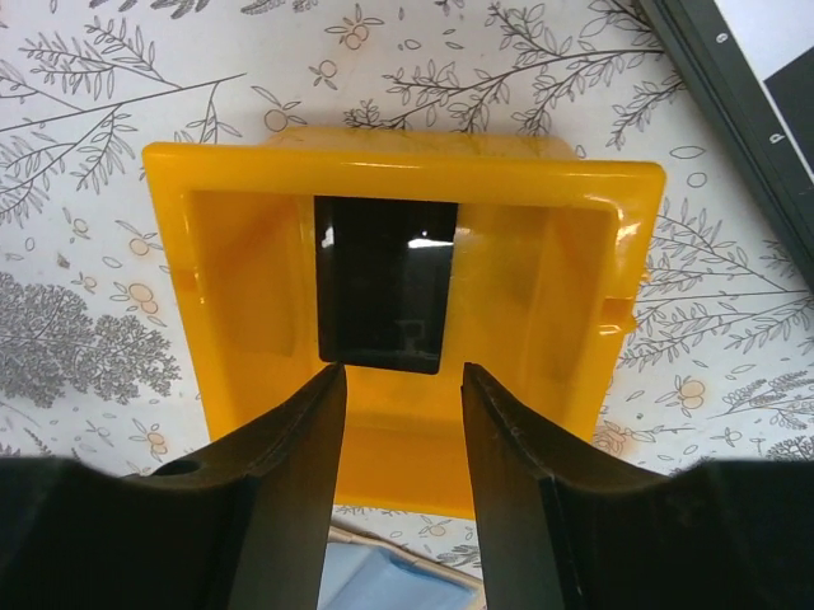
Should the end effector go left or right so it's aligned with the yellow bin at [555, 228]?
Right.
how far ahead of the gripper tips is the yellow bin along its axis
5.9 centimetres.
